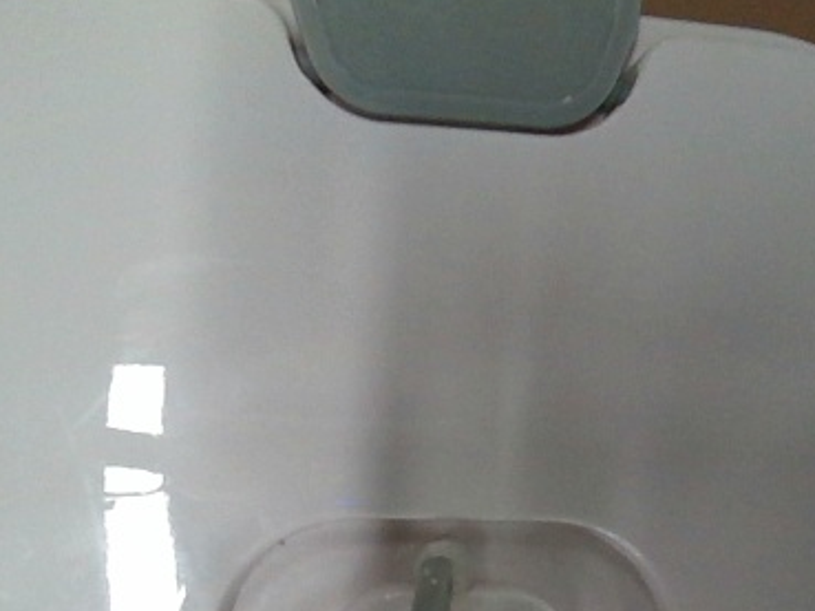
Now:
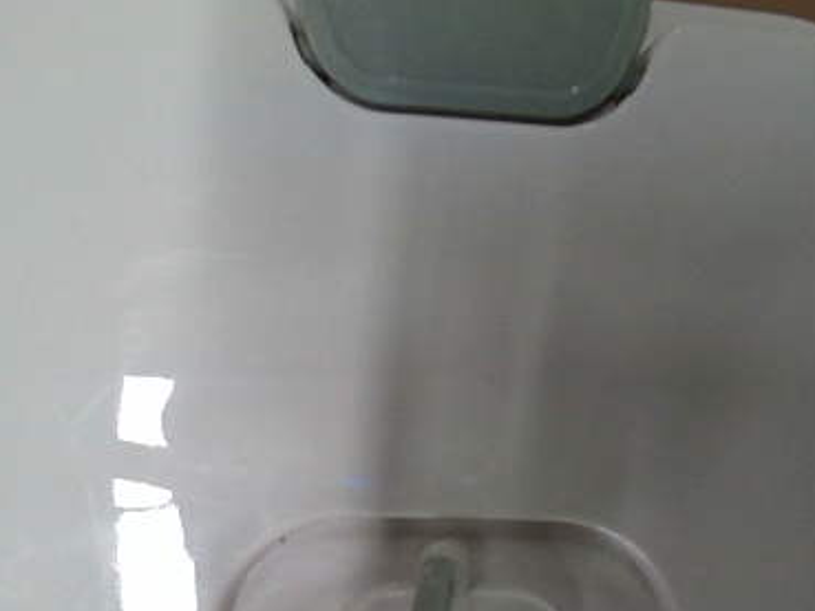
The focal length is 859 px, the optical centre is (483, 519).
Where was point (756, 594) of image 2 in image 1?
[742, 593]
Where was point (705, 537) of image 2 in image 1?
[698, 545]
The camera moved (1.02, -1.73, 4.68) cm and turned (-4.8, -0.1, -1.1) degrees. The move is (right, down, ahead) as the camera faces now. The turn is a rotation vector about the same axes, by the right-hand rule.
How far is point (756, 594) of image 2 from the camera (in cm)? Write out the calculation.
Match in image 1: (742, 593)
Lens distortion: small
With the camera's turn undone = (742, 593) rotated by (4.8, 0.1, 1.1) degrees = (742, 526)
Disparity in y = 526 - 594 = -68 px
Pixels from centre = 526 - 519 = 7 px
Depth = (focal length * move down - pixels from centre * move ahead) / disparity = (859 * (-1.73) - 7 * 4.68) / (-68) = (-1486.07 - 32.76) / (-68) = -1518.83 / (-68) = 22.3 cm
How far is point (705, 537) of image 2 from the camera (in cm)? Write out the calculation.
Match in image 1: (698, 545)
Lens distortion: small
With the camera's turn undone = (698, 545) rotated by (4.8, 0.1, 1.1) degrees = (700, 477)
Disparity in y = 477 - 537 = -60 px
Pixels from centre = 477 - 519 = -42 px
Depth = (focal length * move down - pixels from centre * move ahead) / disparity = (859 * (-1.73) - (-42) * 4.68) / (-60) = (-1486.07 - (-196.56)) / (-60) = -1289.51 / (-60) = 21.5 cm
